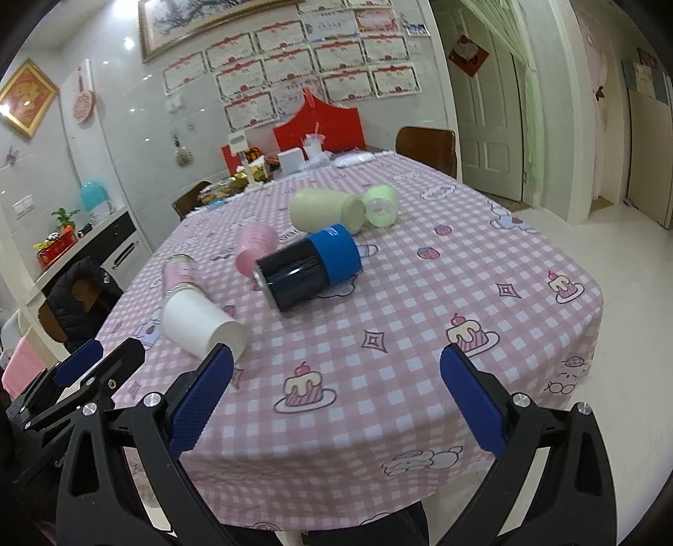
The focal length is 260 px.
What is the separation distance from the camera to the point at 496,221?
350 mm

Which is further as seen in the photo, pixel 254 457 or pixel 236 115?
pixel 236 115

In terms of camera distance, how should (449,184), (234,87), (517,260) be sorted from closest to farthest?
(517,260) → (449,184) → (234,87)

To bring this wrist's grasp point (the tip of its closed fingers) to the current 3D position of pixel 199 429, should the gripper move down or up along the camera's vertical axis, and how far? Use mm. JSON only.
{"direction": "down", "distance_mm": 21}

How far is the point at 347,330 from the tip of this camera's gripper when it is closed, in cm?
12.7

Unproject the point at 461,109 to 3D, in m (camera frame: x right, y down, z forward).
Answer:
(1.164, -1.520, 1.853)

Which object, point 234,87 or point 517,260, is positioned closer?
point 517,260

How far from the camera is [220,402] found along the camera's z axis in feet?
0.686

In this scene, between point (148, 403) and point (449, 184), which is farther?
point (449, 184)

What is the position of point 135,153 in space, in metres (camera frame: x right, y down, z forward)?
(-1.221, -0.731, 1.101)

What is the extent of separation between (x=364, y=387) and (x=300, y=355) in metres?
0.072

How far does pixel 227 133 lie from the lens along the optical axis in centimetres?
118.7

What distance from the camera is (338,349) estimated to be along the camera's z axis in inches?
9.35

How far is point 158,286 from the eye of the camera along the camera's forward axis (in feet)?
1.471

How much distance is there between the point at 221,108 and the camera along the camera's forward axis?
110.3cm

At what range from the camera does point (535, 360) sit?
0.164m

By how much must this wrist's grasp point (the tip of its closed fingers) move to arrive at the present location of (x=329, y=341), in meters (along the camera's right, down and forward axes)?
(-0.007, 0.030, 0.119)

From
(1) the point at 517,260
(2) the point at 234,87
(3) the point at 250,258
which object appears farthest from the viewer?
(2) the point at 234,87

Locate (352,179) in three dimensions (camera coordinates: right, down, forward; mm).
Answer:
(47, -262, 690)

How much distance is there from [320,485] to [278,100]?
4.955ft

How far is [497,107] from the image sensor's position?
1.544 metres

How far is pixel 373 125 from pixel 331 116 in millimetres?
344

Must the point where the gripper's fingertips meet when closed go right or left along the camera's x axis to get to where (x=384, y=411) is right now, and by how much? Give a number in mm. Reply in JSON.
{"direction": "right", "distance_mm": 36}

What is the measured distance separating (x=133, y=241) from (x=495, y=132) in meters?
2.910

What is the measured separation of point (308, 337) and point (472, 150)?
8.309 feet

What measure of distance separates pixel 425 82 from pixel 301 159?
0.968 m

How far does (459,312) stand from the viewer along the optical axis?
0.235m
